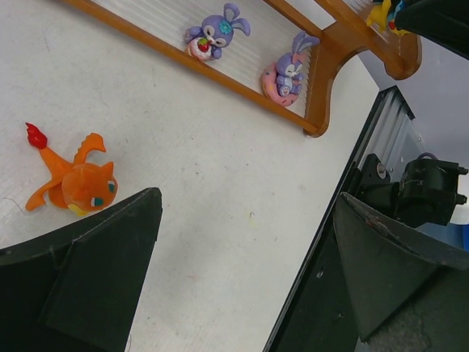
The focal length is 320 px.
Looking through the back of a transparency of this image, is the orange toy at (83, 188) on the right or left of the purple toy at (207, 38)? Answer: right
Interpolating halfway from the orange toy at (83, 188) toward the purple toy at (207, 38), is the new point to the left or right of where you started? Answer: right
Suppose the photo is turned upside down. Does the orange toy at (83, 188) end up nearer the bottom than the purple toy at (207, 38)? Answer: no
